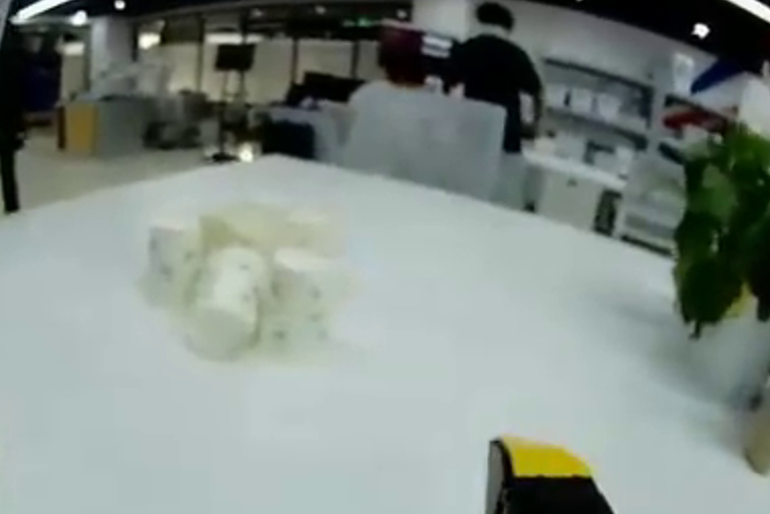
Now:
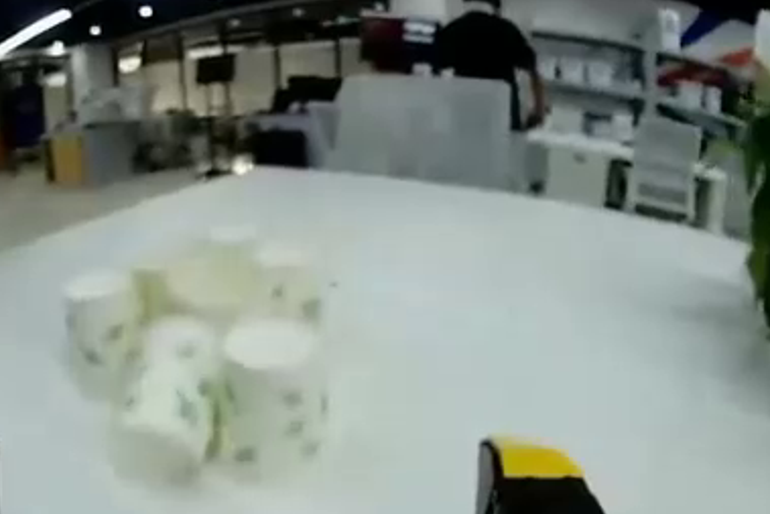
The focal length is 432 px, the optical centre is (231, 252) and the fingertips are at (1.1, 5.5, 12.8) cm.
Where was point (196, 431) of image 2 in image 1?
[250, 315]
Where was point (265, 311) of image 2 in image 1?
[297, 247]
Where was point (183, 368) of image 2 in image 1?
[242, 275]
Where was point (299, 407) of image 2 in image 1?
[320, 302]
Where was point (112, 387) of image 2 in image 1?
[176, 295]
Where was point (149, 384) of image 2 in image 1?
[219, 283]
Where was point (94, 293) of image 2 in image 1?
[174, 226]
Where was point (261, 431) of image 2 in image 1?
[292, 317]
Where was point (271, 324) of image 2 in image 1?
[304, 251]
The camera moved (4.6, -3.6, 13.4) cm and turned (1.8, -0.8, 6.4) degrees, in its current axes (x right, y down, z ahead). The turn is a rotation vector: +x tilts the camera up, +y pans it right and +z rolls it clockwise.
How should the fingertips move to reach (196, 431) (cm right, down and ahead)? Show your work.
Match in image 1: (250, 315)
Lens distortion: too large to triangulate
Depth by eye ≈ 21.5 cm
Right of the camera ≈ -1.9 cm
Down from the camera ≈ 9.5 cm
From the fingertips = (right, down, depth) - fingertips = (-1.9, 9.5, 21.5) - (1.1, 5.5, 12.8) = (-3.0, 4.0, 8.7) cm
Between the fingers? no
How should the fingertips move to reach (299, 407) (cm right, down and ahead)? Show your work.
Match in image 1: (320, 302)
Lens distortion: too large to triangulate
Depth by eye ≈ 20.5 cm
Right of the camera ≈ 3.4 cm
Down from the camera ≈ 7.8 cm
From the fingertips = (right, down, depth) - fingertips = (3.4, 7.8, 20.5) - (1.1, 5.5, 12.8) = (2.3, 2.3, 7.7) cm
Between the fingers? no
